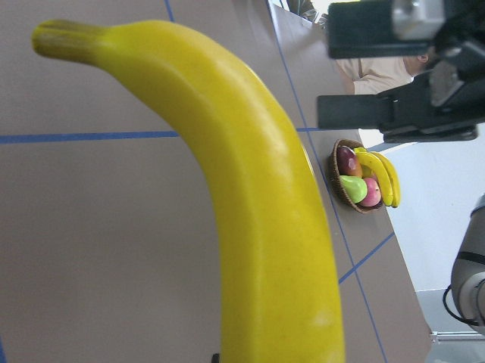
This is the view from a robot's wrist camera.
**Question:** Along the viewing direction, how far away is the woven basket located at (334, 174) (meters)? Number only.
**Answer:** 0.958

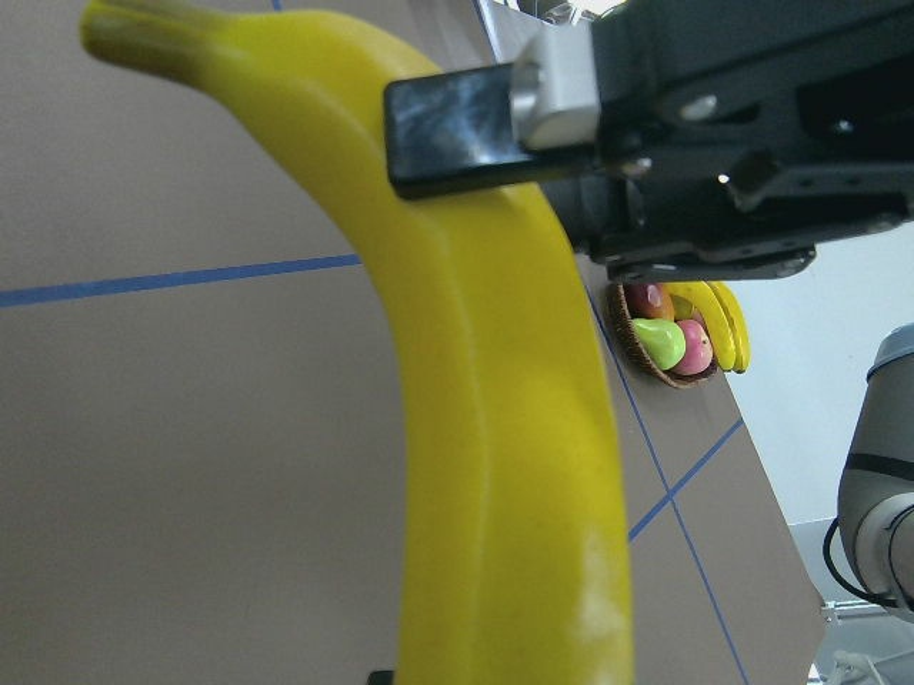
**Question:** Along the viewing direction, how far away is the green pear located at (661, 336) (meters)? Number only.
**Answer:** 0.946

